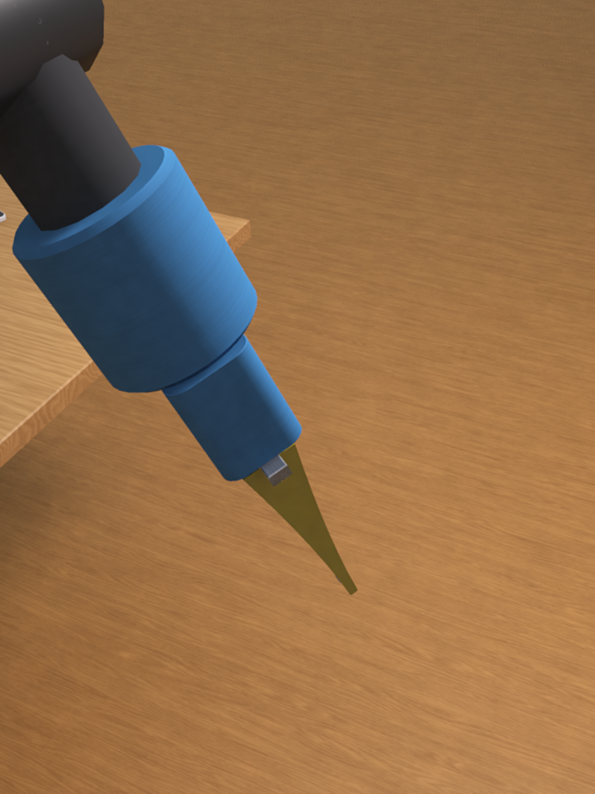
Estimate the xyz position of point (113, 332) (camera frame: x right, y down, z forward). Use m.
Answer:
(-0.070, -0.025, 0.359)

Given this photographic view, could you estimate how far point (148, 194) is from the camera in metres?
0.340

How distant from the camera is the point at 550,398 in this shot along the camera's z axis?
7.028ft

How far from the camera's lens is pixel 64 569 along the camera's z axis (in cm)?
178.0

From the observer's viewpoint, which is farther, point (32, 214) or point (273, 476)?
point (273, 476)

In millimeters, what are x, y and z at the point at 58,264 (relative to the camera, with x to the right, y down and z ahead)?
(-87, -48, 343)

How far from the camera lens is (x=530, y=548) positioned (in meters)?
1.786

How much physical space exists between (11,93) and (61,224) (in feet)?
0.169

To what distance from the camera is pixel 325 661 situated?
5.246 feet

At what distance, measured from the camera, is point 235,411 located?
0.383 metres

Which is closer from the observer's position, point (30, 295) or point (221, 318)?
point (221, 318)

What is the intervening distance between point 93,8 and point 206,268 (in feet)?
0.326

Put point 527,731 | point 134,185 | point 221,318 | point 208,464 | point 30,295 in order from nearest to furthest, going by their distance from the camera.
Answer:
point 134,185 < point 221,318 < point 30,295 < point 527,731 < point 208,464

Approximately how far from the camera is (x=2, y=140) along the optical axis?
32.8 cm

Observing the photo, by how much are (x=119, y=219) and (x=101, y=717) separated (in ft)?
4.429

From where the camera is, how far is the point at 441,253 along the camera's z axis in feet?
8.771

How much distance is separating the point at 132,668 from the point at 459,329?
3.967ft

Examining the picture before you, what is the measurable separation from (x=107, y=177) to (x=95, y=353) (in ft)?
0.232

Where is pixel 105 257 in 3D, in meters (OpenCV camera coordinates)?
(-0.069, -0.050, 0.340)

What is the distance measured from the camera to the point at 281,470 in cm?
39.2

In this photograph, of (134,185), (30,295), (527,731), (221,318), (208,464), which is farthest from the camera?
(208,464)

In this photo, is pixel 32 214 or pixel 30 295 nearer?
pixel 32 214
